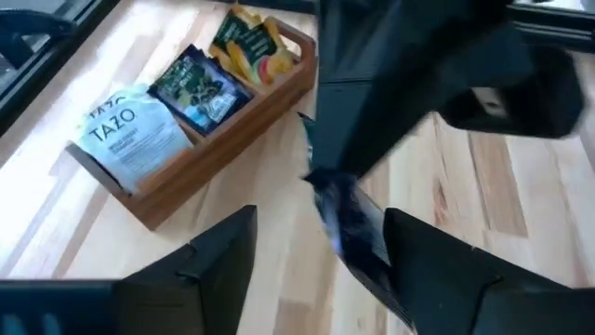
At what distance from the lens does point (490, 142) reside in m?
0.338

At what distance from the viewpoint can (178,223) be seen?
0.276m

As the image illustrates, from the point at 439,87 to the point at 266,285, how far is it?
20.9 cm

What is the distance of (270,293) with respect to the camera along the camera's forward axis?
0.813 ft

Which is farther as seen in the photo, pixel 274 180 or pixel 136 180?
pixel 274 180

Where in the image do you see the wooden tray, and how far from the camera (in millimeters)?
(223,149), 289 millimeters

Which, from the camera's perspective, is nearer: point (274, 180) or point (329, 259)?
point (329, 259)

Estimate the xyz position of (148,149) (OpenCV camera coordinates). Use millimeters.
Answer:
(-124, -17, 246)

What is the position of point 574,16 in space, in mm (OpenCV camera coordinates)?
(399, -224, 435)

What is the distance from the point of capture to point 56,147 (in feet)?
1.027

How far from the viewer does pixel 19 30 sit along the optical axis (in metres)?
0.366

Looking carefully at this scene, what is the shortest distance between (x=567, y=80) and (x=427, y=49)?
0.073 m

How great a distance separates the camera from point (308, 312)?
0.242 meters

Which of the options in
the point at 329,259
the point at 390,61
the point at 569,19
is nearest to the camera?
the point at 390,61

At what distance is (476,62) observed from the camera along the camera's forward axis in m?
0.100

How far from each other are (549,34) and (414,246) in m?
0.524

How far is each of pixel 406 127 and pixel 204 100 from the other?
0.762 ft

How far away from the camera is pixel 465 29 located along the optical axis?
97 mm
